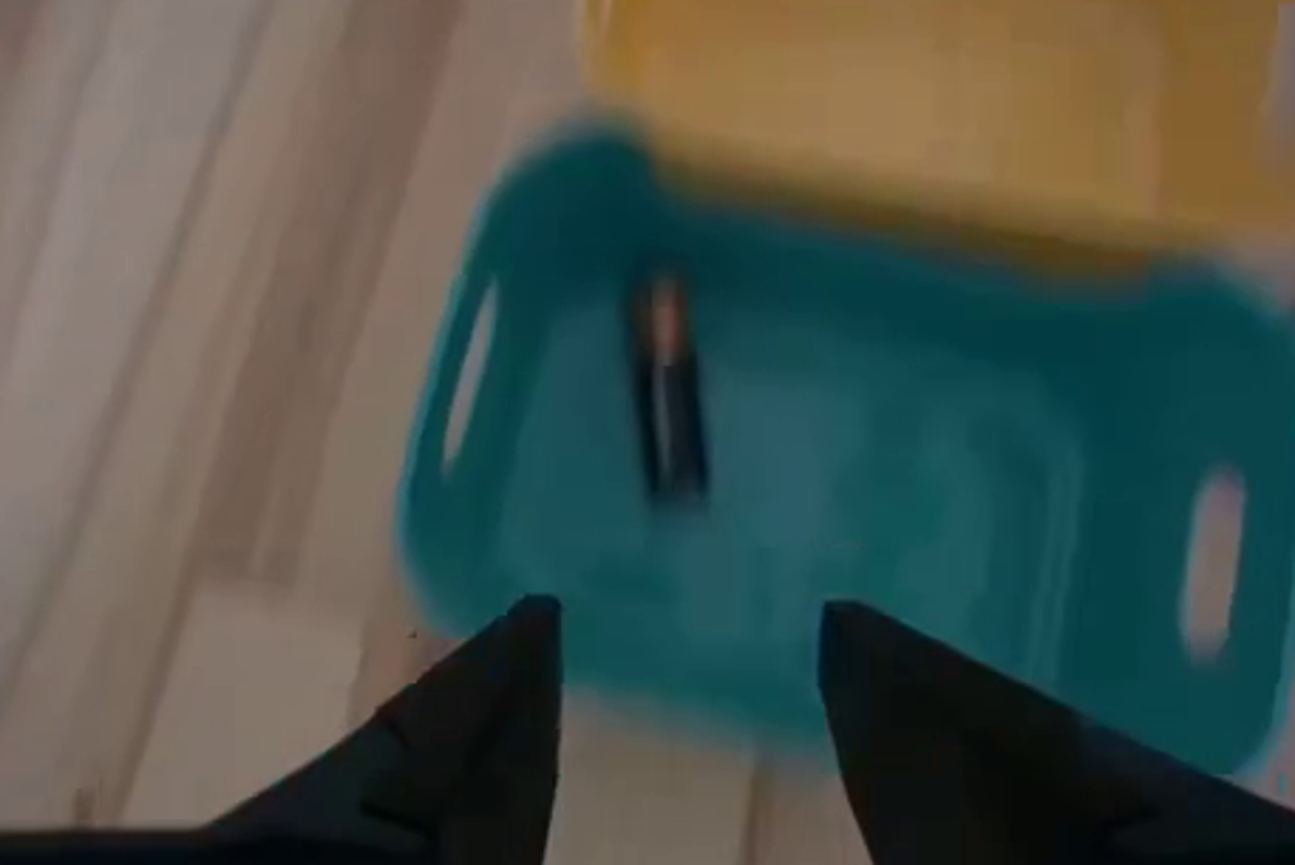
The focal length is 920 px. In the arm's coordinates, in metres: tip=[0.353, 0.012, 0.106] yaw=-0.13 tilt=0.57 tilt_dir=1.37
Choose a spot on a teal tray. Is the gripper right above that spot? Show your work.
Teal tray: pixel (641, 605)
Going straight down, the gripper lands at: (633, 656)
Gap right in the picture ≈ 0.003 m
Gap up in the picture ≈ 0.011 m
Picture right, in the arm's axes = (cos(yaw), sin(yaw)) = (cos(-0.13), sin(-0.13)) = (0.992, -0.130)
Picture up, in the arm's axes = (-sin(yaw), cos(yaw)) = (0.130, 0.992)
Move = gap right × picture right + gap up × picture up = 0.003 × (0.992, -0.130) + 0.011 × (0.130, 0.992) = (0.004, 0.011) m
New position = tip + move = (0.353, 0.012) + (0.004, 0.011) = (0.357, 0.023) m
Distance to move = √(0.004² + 0.011²) = 0.012 m
Lined up (within 0.02 m)? 0.012 < 0.02, so yes
